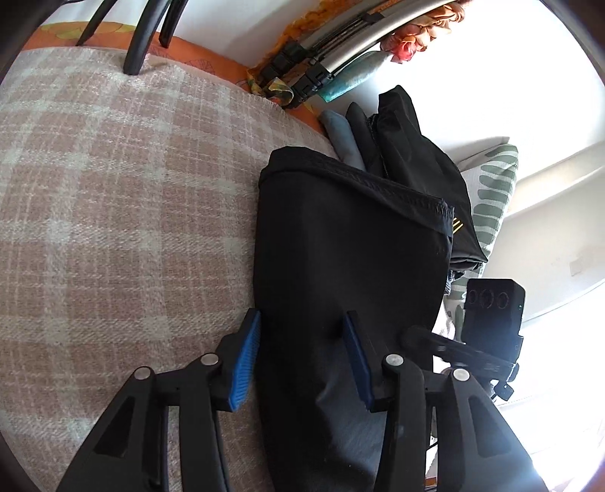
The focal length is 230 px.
Compute the norm of the vector from pixel (x=364, y=162) to pixel (x=183, y=332). Report lengths in centimetres.

26.4

Compute the norm of the vector from pixel (x=260, y=427) to pixel (x=177, y=283). Report lengths in centimetres.

8.7

Compute the norm of the vector from pixel (x=199, y=234) to pixel (x=411, y=232). Report lengths in centimetres.

12.9

Can you tell if pixel (x=260, y=427) is more than 17 cm away from the camera?

No.

